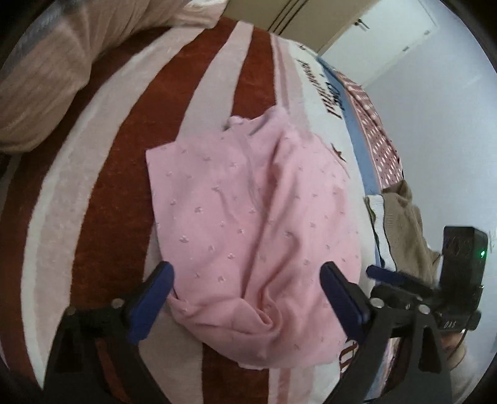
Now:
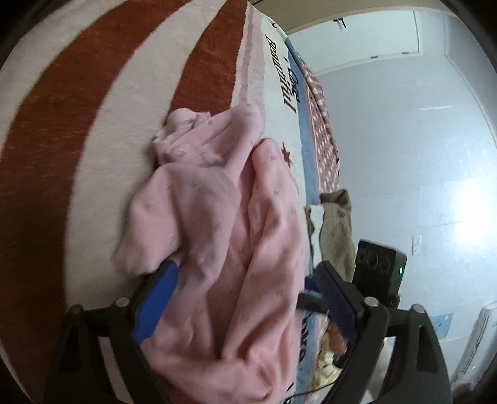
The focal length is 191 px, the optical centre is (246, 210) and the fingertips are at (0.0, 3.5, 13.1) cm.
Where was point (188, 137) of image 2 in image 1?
[235, 130]
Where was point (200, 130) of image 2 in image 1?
[244, 127]
